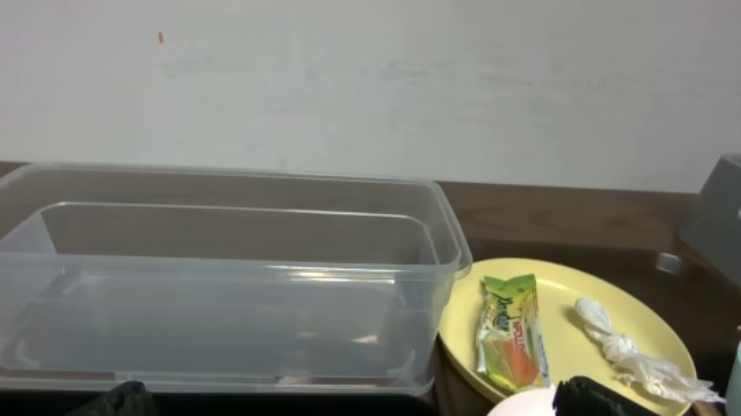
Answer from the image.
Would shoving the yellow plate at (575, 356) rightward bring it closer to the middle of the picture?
No
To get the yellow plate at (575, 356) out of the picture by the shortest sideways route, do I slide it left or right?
Right
